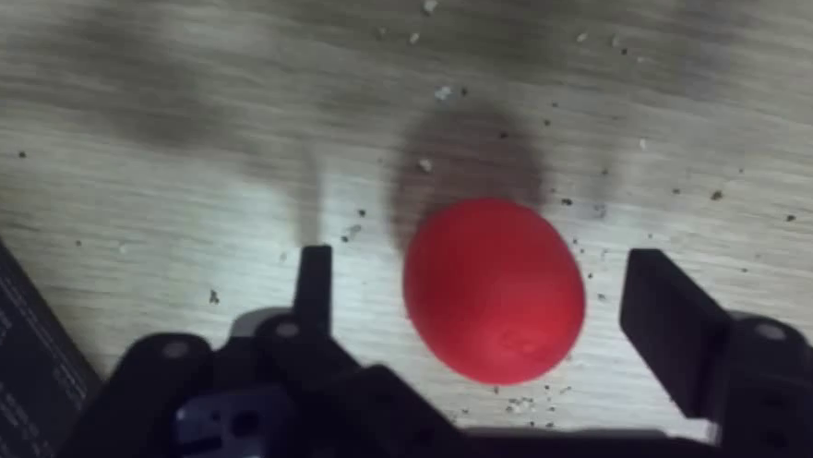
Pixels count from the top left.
the red ball at (494, 294) how wide
Round it.
Answer: I'd say 4 cm.
What's the camera's distance to the red ball at (494, 294)? Round it.
Answer: Depth: 15 cm.
